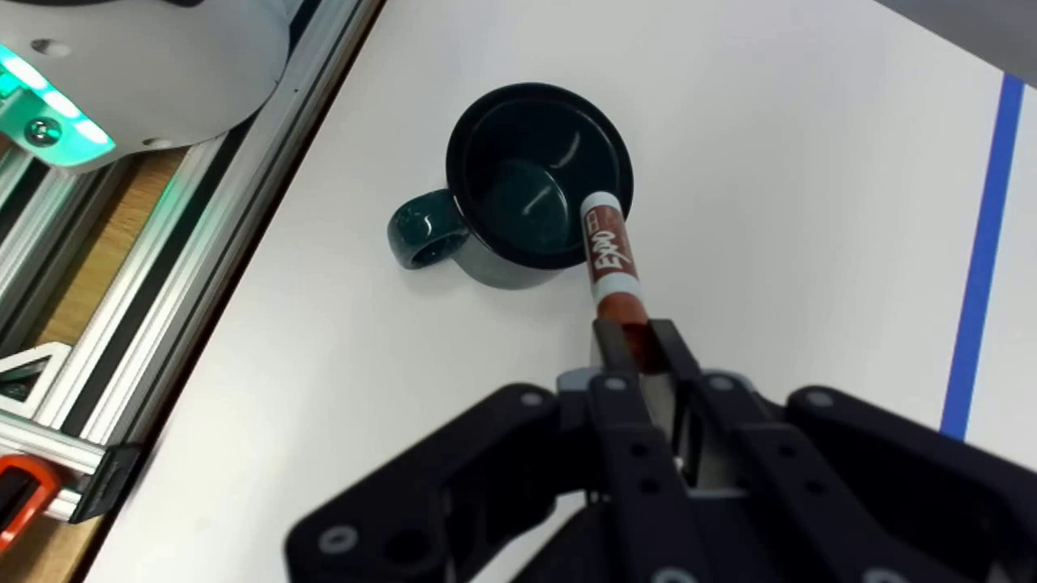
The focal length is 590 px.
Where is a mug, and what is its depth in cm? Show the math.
Pixel: (538, 155)
Opposite edges: (469, 274), (588, 101)
Span in the image = sqrt((588 - 469)**2 + (274 - 101)**2) = 210 px
Actual span ~ 12.3 cm
Depth = focal length * actual span / span in the image = 590 * 12.3 / 210 = 34.6 cm
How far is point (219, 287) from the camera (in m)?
0.350
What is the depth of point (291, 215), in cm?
37.2
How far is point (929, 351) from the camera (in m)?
0.457
